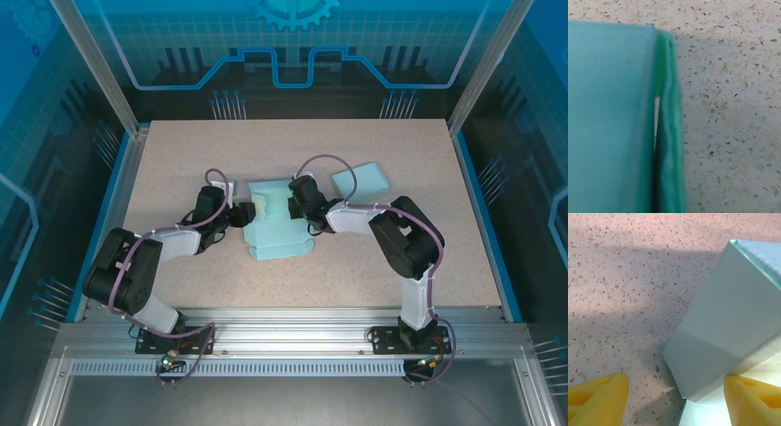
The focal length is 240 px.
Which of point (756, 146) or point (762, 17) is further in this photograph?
point (762, 17)

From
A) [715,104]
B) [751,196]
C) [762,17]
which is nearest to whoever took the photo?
[751,196]

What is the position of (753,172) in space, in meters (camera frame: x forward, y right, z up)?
(0.129, 0.041, -0.034)

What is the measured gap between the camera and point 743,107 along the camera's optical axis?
14.3cm

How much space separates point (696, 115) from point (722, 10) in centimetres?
7.8

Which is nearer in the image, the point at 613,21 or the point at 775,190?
the point at 775,190

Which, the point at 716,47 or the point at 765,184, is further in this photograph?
the point at 716,47

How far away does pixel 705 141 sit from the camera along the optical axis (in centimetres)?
13.5

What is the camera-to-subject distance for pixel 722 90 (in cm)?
14.8

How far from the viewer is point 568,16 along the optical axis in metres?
0.170

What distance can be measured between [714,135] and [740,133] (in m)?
0.015

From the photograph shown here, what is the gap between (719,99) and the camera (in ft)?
0.477

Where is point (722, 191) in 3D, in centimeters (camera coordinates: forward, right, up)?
(12.4, 2.4, -4.4)

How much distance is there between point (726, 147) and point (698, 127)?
0.74 inches

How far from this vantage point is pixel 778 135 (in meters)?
0.137

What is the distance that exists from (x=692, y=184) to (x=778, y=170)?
0.150 feet

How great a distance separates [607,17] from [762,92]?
115 millimetres

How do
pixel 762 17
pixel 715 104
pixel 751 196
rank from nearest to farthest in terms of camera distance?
pixel 751 196, pixel 715 104, pixel 762 17

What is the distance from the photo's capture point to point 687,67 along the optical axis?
154 mm

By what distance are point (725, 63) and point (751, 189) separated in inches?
2.97

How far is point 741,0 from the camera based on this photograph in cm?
17.6

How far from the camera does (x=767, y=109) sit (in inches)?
5.64

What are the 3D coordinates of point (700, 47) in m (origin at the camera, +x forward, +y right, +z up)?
(0.160, 0.016, 0.038)
